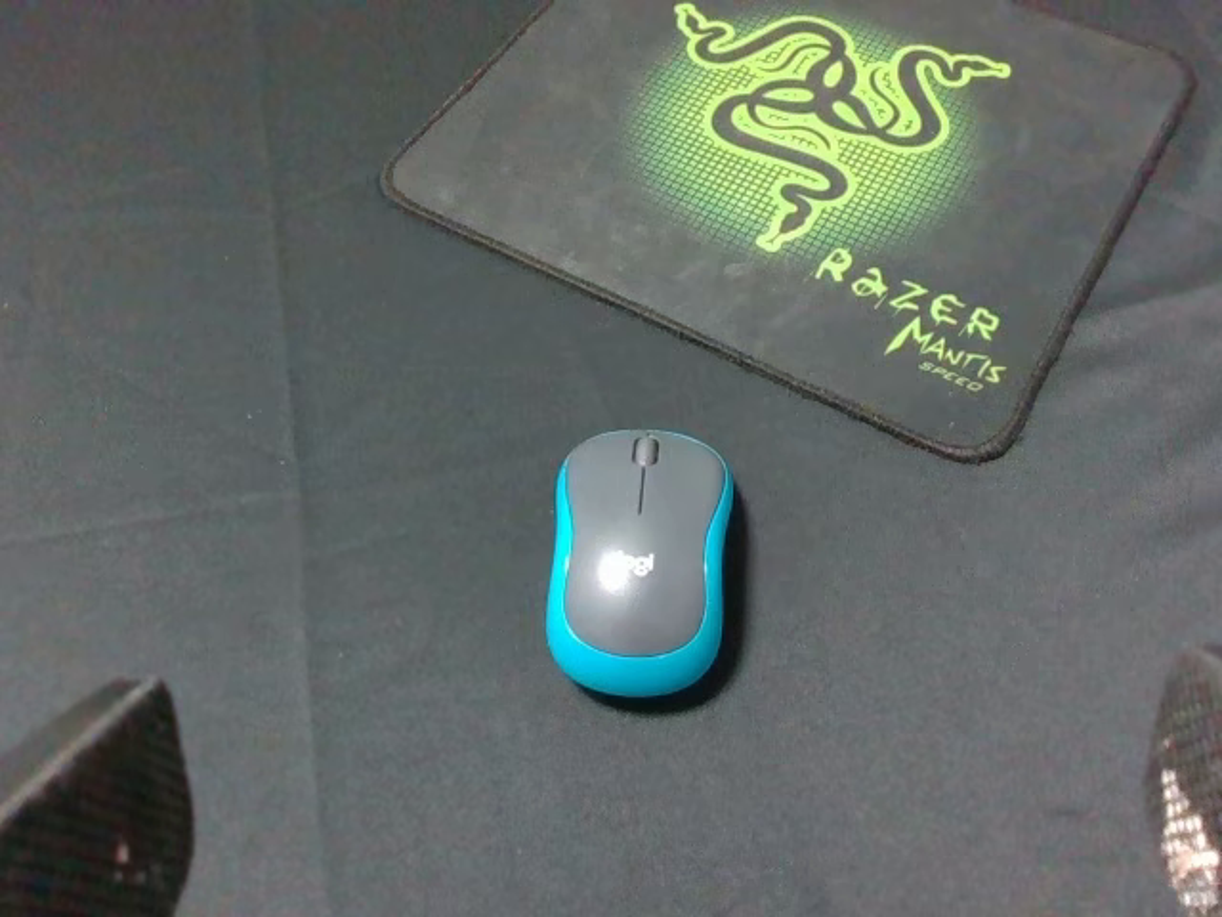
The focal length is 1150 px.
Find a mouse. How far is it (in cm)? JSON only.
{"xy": [642, 495], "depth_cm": 35.3}
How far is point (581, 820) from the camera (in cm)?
33.4
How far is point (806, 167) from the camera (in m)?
0.48
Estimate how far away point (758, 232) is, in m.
0.46
